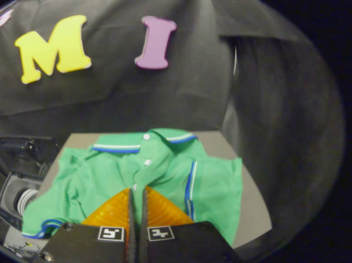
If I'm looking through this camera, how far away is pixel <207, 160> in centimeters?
21.0 centimetres
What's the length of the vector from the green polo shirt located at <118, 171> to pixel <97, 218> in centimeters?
10.5 centimetres
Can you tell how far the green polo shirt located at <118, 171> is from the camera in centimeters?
17.3 centimetres
